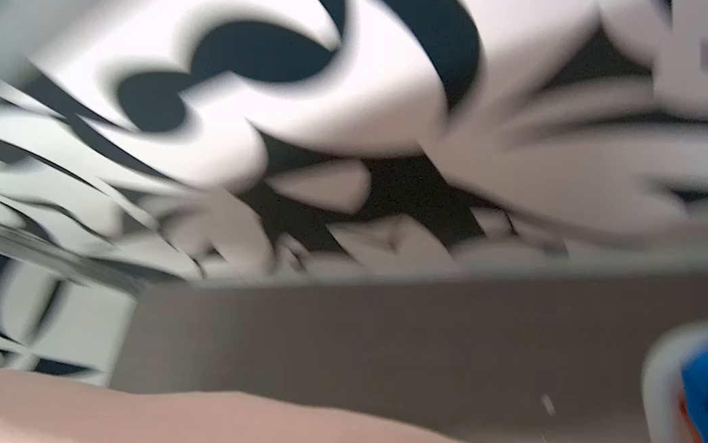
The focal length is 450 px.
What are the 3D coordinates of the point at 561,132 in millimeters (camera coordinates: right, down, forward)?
(139, -56, 297)

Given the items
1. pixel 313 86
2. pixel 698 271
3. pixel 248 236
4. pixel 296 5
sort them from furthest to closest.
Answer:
pixel 248 236, pixel 698 271, pixel 313 86, pixel 296 5

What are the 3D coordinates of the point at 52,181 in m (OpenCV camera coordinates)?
(-0.347, -0.045, 0.533)

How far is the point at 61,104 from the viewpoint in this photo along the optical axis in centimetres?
38.6

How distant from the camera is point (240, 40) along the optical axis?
0.922 feet

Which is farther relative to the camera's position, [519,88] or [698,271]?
[698,271]

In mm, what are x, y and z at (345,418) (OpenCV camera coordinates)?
(-2, 38, 97)

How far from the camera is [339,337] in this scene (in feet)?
1.840

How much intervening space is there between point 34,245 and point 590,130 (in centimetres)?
80.6

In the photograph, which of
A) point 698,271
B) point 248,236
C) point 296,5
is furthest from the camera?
point 248,236

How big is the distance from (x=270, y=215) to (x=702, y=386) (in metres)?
0.392

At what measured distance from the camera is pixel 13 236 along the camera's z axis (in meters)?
0.720

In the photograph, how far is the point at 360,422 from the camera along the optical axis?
9.6 centimetres

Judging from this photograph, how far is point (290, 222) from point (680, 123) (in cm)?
36.8

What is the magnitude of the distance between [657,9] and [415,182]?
0.712 ft

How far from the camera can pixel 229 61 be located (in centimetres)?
30.1

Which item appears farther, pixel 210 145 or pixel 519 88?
pixel 210 145

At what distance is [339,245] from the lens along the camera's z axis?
53.8cm

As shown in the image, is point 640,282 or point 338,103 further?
point 640,282

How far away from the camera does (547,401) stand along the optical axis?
0.397 meters

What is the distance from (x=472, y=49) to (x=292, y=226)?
0.317 meters

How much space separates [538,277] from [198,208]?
14.75 inches

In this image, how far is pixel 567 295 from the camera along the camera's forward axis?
419 millimetres
